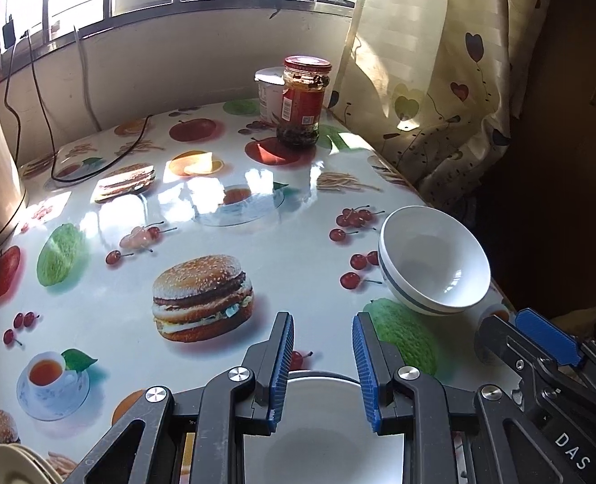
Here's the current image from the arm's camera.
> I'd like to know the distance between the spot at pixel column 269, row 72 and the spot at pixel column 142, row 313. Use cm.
About 41.3 cm apart.
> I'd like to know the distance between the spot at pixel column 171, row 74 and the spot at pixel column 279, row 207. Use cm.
About 39.4 cm apart.
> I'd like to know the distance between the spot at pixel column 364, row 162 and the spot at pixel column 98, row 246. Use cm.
About 37.4 cm apart.
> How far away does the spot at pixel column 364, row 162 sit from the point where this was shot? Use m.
The depth is 0.397 m.
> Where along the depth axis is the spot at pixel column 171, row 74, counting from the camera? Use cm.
Depth: 43.6 cm.
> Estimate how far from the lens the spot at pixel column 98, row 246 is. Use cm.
The camera is 25.0 cm from the spot at pixel column 98, row 246.
